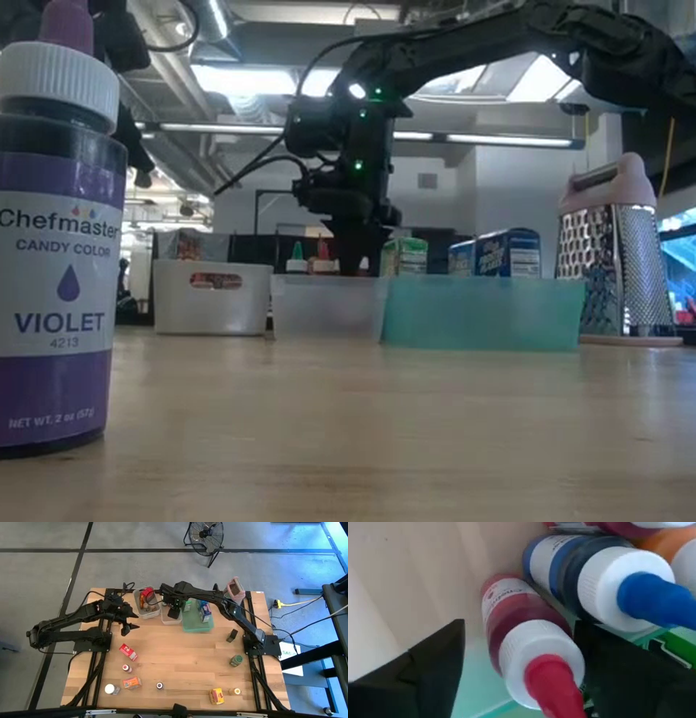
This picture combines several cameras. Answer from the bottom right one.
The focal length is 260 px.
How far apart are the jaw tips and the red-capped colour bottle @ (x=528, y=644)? 3.1 centimetres
